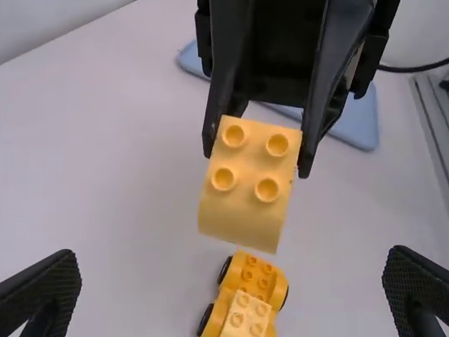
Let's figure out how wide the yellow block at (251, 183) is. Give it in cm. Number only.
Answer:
3.0
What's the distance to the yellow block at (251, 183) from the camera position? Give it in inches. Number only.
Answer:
4.4
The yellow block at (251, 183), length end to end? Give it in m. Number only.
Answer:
0.046
